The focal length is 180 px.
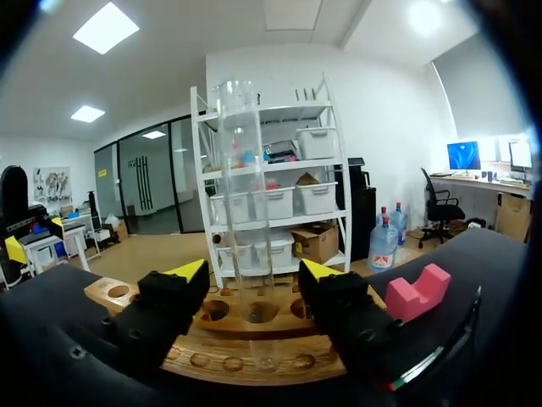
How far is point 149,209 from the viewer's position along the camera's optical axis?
3239 mm

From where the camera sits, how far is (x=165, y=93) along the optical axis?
98.40 inches

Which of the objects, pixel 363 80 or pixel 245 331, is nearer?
pixel 245 331

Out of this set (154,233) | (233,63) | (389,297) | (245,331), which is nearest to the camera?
(245,331)

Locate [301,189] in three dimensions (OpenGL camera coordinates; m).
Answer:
(0.306, 0.057, -1.270)

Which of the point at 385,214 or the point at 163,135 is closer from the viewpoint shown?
the point at 385,214

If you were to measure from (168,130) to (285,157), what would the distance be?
2759 millimetres

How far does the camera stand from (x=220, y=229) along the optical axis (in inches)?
52.65

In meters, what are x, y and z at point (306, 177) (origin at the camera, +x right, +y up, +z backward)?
(0.411, 0.172, -1.511)

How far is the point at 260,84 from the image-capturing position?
1.631 m

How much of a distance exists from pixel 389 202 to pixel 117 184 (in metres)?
5.096

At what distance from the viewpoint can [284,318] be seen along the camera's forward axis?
0.082 meters

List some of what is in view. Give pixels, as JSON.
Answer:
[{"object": "pale wooden rack", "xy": [254, 342]}, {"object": "clear glass test tube", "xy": [246, 212]}]

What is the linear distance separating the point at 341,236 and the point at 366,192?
469mm

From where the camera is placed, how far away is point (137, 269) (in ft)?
5.648

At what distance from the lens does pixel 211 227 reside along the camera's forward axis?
4.419 ft

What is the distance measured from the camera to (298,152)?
1.443 metres

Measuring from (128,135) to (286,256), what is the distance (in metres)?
4.075
